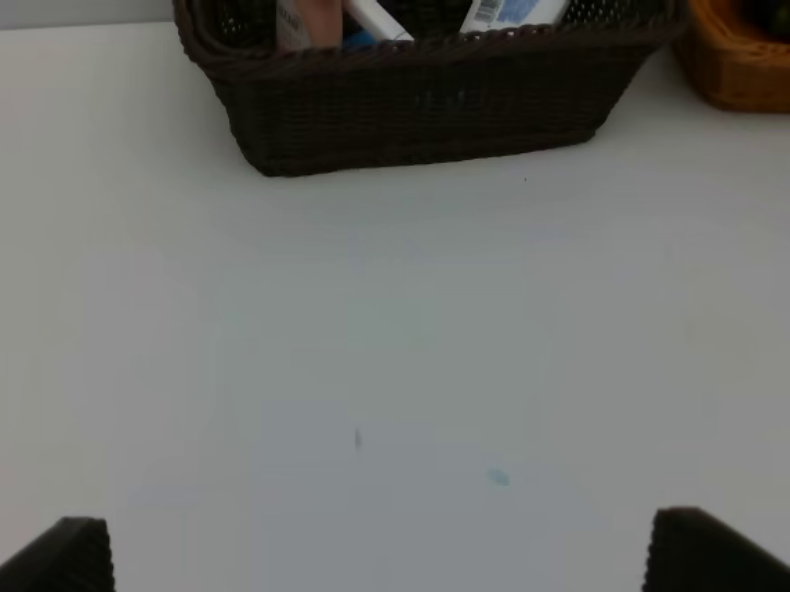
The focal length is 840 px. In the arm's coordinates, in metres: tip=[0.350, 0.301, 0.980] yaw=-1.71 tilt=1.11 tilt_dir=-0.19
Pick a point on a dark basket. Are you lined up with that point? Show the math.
Dark basket: at (431, 104)
Going straight down, the gripper lands: below the image
Offset right in the image ≈ 0.057 m
Offset up in the image ≈ 0.343 m
Image right, in the arm's axes = (cos(yaw), sin(yaw)) = (cos(-1.71), sin(-1.71)) = (-0.139, -0.990)
Image up, in the arm's axes = (-sin(yaw), cos(yaw)) = (0.990, -0.139)
Move = offset right · image right + offset up · image up = 0.057 · (-0.139, -0.990) + 0.343 · (0.990, -0.139) = (0.332, -0.104) m
New position = tip + move = (0.350, 0.301) + (0.332, -0.104) = (0.682, 0.197) m
Length of the move = √(0.332² + (-0.104)²) = 0.348 m
Lined up (within 0.02 m)? 0.348 ≥ 0.02, so no
